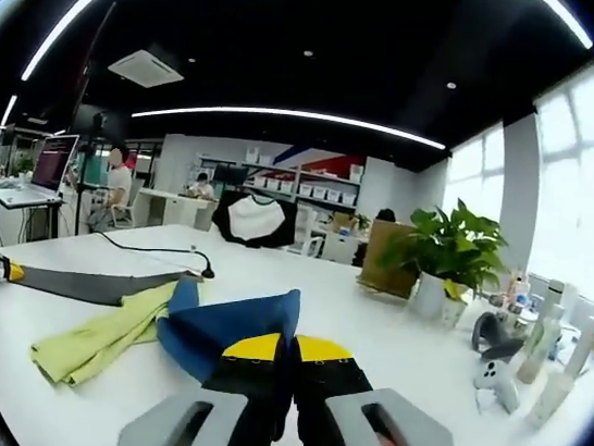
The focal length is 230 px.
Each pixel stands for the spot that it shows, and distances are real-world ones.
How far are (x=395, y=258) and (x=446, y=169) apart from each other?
4011 mm

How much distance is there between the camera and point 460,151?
3.11 m

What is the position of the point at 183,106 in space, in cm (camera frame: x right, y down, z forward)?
(-230.4, -243.7, 386.3)

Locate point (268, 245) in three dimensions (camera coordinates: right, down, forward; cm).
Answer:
(-14.5, 11.2, 114.7)

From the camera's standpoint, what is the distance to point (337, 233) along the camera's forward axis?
9.969 feet

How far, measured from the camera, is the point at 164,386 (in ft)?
0.60

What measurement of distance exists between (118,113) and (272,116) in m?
3.57

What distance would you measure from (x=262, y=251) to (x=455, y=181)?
147.06 inches

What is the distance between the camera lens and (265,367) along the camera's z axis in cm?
7.6

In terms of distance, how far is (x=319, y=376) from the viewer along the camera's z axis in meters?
0.07

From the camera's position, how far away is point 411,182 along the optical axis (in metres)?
4.94

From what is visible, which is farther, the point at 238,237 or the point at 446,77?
the point at 446,77

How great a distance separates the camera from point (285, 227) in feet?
3.95

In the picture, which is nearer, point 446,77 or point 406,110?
point 446,77

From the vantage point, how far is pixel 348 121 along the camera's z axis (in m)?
3.54

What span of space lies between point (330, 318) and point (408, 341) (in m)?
0.19

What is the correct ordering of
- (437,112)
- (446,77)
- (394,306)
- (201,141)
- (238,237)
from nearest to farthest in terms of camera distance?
1. (394,306)
2. (238,237)
3. (446,77)
4. (437,112)
5. (201,141)

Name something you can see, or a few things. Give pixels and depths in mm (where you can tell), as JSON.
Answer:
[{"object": "navy cloth", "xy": [229, 323]}, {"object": "potted plant", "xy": [438, 262], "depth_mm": 513}, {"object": "yellow-green cloth", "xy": [99, 337]}]
